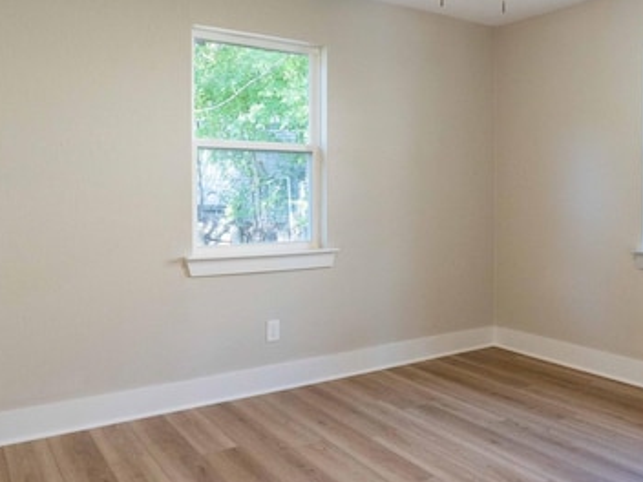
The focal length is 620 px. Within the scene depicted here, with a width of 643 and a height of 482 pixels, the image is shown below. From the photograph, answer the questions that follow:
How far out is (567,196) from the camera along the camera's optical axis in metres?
4.15

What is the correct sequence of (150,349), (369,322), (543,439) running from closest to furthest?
1. (543,439)
2. (150,349)
3. (369,322)

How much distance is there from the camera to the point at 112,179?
3.38 meters

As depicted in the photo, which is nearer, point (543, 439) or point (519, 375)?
point (543, 439)

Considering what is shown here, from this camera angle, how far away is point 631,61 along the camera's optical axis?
365 centimetres

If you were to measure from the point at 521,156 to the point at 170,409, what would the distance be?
2.93 meters

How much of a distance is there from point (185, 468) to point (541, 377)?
90.5 inches

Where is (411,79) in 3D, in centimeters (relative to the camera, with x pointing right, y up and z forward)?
(64, 115, 429)

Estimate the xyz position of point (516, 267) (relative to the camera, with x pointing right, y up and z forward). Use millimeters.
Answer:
(1485, -201, 4603)

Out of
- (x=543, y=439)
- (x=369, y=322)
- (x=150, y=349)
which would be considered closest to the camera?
(x=543, y=439)

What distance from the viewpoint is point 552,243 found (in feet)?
14.1

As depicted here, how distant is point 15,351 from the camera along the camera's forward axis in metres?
3.23

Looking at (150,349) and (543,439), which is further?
(150,349)

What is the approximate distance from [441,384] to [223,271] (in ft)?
4.96

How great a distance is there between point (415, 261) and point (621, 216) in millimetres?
1433

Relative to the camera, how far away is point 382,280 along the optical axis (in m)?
4.28

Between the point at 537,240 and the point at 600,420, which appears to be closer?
the point at 600,420

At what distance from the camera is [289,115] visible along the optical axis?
12.9 ft

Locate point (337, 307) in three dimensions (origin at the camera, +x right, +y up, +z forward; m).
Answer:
(0.11, -0.43, 4.11)

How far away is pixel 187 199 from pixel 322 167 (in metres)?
0.90

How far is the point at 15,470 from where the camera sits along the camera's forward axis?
2935 millimetres

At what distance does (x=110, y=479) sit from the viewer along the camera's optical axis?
2803mm

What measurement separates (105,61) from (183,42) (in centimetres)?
43
